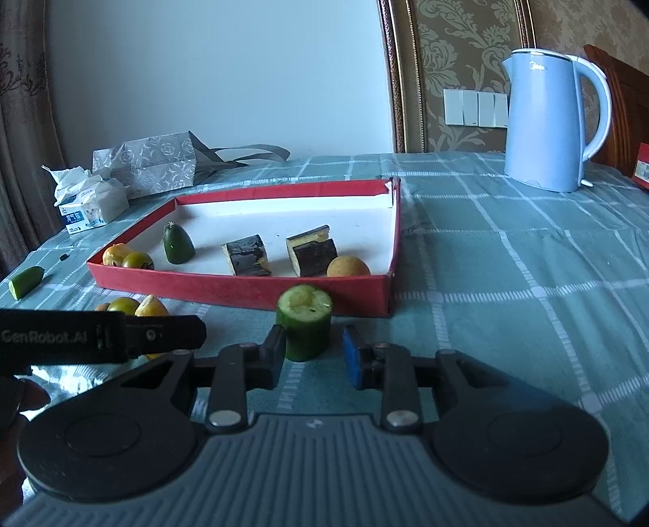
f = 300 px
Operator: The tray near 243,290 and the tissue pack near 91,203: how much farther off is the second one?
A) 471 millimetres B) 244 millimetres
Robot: B)
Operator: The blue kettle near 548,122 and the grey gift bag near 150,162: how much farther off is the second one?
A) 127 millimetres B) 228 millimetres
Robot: B)
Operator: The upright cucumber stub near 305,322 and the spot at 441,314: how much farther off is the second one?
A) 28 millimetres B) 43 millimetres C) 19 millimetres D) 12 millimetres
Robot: B)
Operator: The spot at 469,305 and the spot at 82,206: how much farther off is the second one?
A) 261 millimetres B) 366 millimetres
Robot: A)
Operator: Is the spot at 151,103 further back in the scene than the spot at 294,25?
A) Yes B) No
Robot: A)
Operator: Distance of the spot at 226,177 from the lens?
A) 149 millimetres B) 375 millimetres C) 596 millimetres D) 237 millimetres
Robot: C)
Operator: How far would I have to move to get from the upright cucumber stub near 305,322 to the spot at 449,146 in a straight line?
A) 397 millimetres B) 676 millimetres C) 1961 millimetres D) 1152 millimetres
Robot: B)
